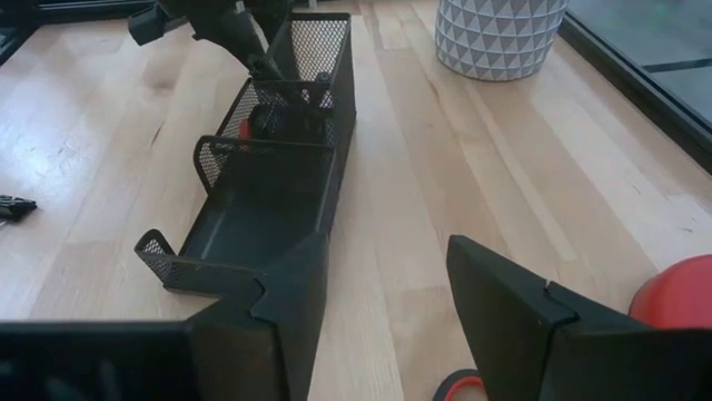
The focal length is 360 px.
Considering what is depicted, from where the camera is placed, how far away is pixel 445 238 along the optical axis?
0.877 ft

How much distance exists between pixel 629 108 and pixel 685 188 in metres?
0.109

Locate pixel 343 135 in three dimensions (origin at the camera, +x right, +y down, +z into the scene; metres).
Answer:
(-0.010, -0.054, 0.303)

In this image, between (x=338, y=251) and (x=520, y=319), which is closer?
(x=520, y=319)

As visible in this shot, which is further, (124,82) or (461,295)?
(124,82)

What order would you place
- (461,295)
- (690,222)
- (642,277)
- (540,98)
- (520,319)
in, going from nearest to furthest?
(520,319) → (461,295) → (642,277) → (690,222) → (540,98)

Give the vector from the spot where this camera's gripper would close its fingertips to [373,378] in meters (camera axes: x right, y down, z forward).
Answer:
(0.000, 0.083, 0.097)

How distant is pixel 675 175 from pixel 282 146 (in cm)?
32.6

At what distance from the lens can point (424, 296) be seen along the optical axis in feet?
0.779

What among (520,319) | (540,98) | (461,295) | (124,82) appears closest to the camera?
(520,319)

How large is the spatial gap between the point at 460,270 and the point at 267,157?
207 millimetres

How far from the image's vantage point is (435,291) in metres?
0.240

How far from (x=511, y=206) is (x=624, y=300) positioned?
95 mm

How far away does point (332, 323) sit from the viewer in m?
0.228

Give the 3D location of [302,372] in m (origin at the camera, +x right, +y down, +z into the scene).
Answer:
(-0.012, 0.039, 0.081)

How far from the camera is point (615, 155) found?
12.54 inches

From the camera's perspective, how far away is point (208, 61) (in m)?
0.447

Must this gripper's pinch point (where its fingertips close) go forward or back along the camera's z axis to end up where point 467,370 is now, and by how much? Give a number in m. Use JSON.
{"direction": "forward", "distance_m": 0.096}

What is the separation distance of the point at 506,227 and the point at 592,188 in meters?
0.089

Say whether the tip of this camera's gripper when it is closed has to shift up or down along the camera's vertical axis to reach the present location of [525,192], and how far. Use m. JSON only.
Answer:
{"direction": "up", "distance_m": 0.025}

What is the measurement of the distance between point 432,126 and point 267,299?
0.313m

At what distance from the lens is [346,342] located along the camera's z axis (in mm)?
220

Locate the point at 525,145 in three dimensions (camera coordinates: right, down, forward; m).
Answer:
(0.156, -0.050, 0.330)

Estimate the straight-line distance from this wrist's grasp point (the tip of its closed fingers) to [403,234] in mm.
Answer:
163

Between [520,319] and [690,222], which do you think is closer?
[520,319]

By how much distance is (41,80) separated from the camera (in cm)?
42.8

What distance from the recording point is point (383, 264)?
0.255 metres
